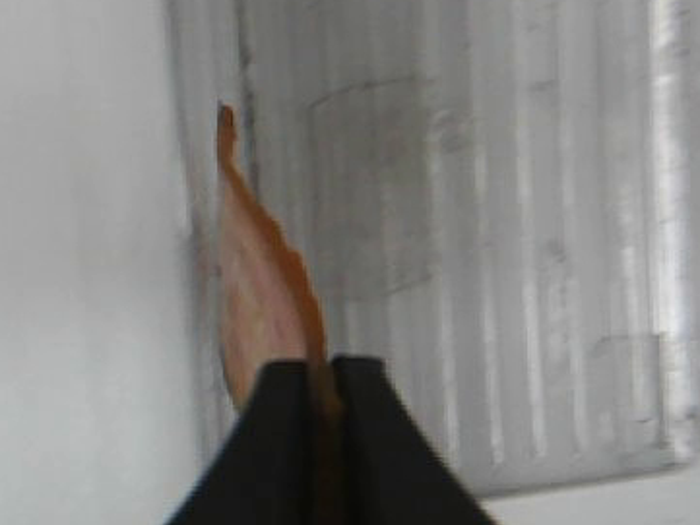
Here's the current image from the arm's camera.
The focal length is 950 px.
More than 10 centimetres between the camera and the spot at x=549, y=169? yes
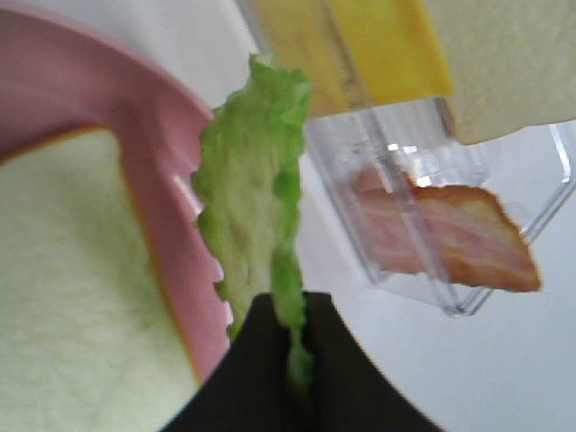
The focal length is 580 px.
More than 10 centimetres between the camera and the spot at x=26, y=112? yes
